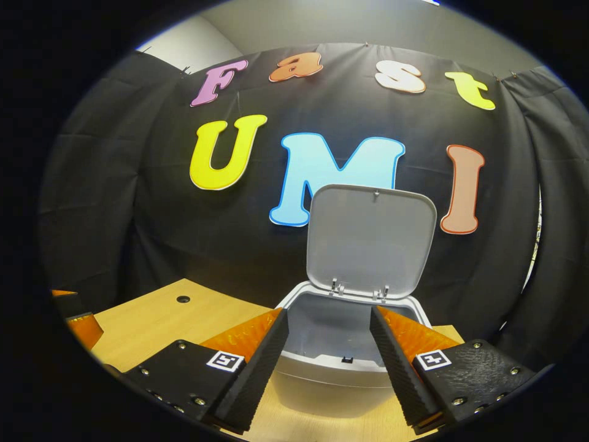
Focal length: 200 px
<question>Which one is farther, camera-wise: the spot at (419, 339) or the spot at (293, 309)?</question>
<answer>the spot at (293, 309)</answer>
<question>Depth to the spot at (242, 259), please. Measure in millimeters. Roughly is fine.</question>
<answer>615 mm</answer>
<question>From this vantage point, how far off is the spot at (491, 202) (millimeters)? Roughly is fine.</question>
<answer>360 mm</answer>
<question>Depth estimate for the spot at (427, 105), please. Measure in millimeters. Roughly is fine.</question>
<answer>401 mm</answer>
<question>the depth at the spot at (286, 133) (millimeters)? Roughly is fine.</question>
<answer>537 mm</answer>
<question>From this vantage point, how far off is the spot at (269, 115) (millimeters)? Roughly is fine.</question>
<answer>556 mm</answer>
